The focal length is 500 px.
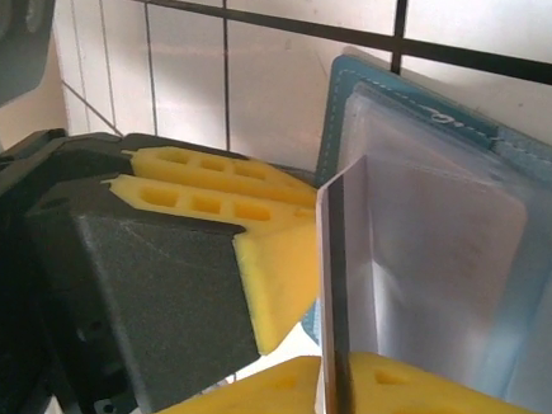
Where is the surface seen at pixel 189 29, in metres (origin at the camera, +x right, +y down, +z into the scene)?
(-0.040, -0.082, 0.234)

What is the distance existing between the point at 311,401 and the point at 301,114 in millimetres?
112

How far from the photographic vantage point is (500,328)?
0.110 meters

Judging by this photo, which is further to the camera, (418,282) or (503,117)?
(418,282)

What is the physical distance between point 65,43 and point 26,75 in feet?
1.398

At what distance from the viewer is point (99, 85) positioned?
0.414 m

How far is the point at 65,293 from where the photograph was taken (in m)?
0.122

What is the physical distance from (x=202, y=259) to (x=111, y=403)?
0.050 m

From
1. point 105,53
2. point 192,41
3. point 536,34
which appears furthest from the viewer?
point 105,53

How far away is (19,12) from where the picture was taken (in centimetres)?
11.2

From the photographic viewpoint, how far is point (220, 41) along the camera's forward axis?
0.686 feet

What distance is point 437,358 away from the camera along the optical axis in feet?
0.425

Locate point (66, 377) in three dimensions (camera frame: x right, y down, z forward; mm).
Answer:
(-52, 43, 131)

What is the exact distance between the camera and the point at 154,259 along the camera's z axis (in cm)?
11.6

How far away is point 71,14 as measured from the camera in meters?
0.453

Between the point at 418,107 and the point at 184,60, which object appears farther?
the point at 184,60

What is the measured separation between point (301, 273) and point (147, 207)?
0.137 feet

